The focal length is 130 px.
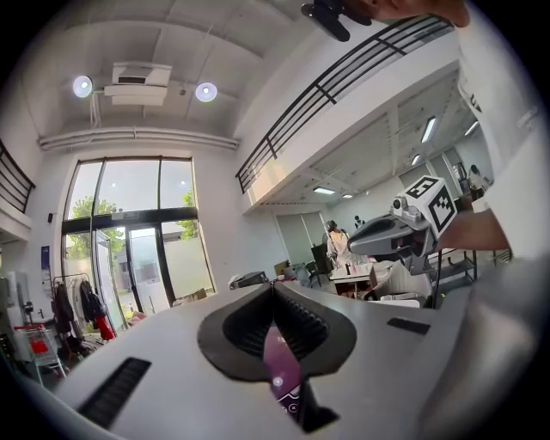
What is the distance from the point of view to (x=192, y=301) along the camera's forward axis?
4.671 ft

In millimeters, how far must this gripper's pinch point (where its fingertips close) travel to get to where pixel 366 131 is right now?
2961

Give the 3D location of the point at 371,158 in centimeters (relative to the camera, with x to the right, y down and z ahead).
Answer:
(271.4, -168.4, 280.6)

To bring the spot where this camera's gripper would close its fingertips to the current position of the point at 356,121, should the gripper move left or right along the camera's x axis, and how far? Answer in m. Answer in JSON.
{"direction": "right", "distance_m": 1.114}

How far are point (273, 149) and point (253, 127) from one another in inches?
50.27

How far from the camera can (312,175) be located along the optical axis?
2672 millimetres

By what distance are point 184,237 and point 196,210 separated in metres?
0.740

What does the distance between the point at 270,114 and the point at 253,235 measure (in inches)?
125.66

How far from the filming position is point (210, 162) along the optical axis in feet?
11.605

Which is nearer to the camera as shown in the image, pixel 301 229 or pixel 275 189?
pixel 275 189

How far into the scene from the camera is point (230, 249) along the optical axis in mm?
3072

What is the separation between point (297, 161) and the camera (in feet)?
6.836

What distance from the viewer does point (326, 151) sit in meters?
1.893

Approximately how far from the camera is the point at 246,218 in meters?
3.649

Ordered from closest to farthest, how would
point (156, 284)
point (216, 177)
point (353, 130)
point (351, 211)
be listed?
1. point (353, 130)
2. point (156, 284)
3. point (216, 177)
4. point (351, 211)

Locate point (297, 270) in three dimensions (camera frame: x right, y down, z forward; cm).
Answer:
(74.9, 141.5, 351.4)

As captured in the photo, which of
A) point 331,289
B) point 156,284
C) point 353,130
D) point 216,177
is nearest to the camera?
point 353,130

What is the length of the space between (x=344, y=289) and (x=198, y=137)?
506.0cm

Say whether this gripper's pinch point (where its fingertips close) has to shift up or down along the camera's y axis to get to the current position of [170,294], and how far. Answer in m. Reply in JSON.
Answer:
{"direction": "down", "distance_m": 1.493}

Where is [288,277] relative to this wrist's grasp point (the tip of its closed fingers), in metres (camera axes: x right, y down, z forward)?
(0.456, 1.502, 3.270)

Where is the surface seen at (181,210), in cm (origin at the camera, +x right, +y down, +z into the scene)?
(-221.6, -23.9, 284.3)

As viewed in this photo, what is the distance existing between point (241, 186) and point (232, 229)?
1.362 m

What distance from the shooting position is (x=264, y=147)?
285.2cm

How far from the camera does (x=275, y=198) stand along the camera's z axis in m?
3.931

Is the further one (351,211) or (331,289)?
(351,211)

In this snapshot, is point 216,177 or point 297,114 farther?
point 216,177

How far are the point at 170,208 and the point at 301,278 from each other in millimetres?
3890
